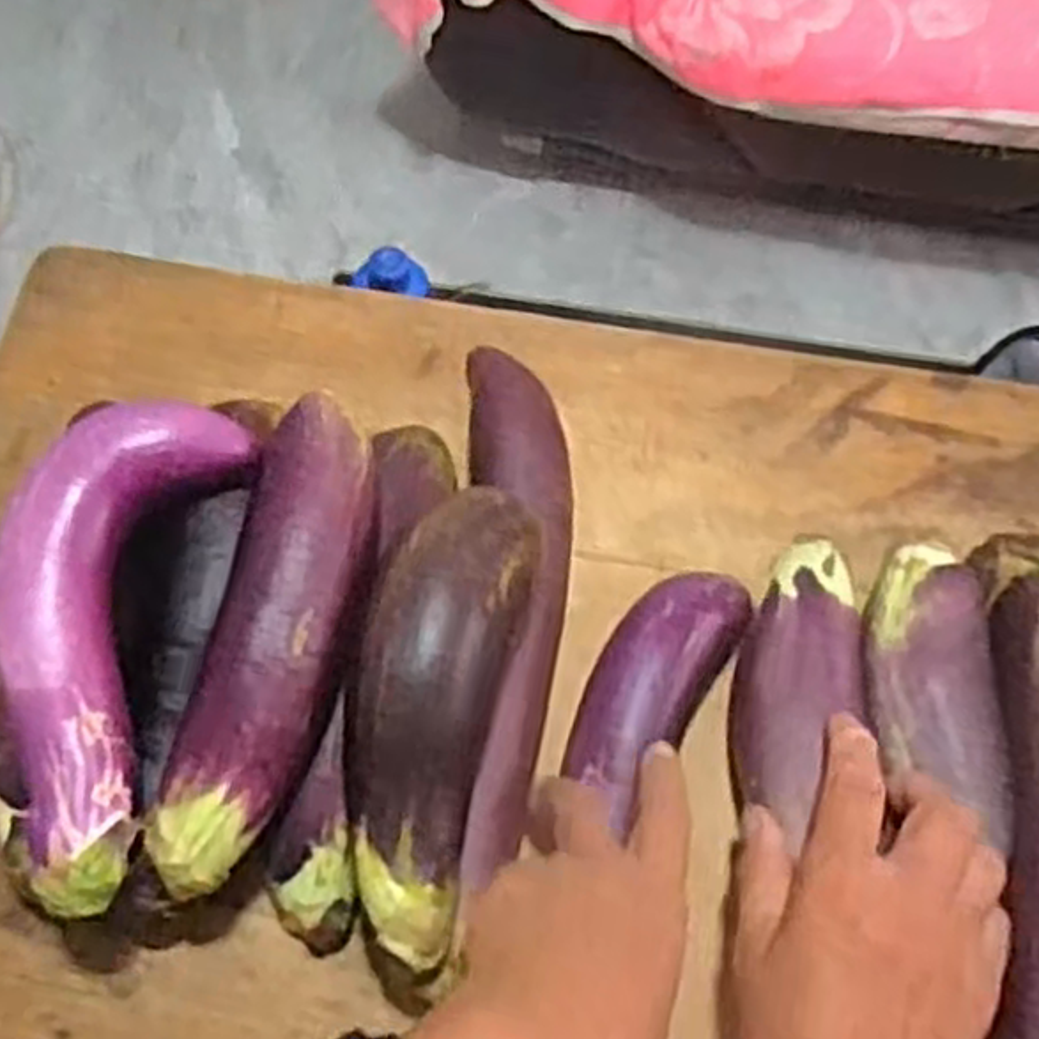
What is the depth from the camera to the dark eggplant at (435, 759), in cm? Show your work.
Edge pixels: (478, 484), (374, 943)
Actual span across the line of sight ≈ 18.9 cm
Apparent span = √((478 − 374)² + (943 − 484)²) = 471 px
Focal length ≈ 1220 px
Depth = focal length × actual span ÷ apparent span = 1220 × 18.9 ÷ 471 = 49.0 cm
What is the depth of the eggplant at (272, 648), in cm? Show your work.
Edge pixels: (340, 408), (180, 903)
Actual span across the line of sight ≈ 21.5 cm
Apparent span = √((340 − 180)² + (903 − 408)²) = 520 px
Depth = focal length × actual span ÷ apparent span = 1220 × 21.5 ÷ 520 = 50.4 cm
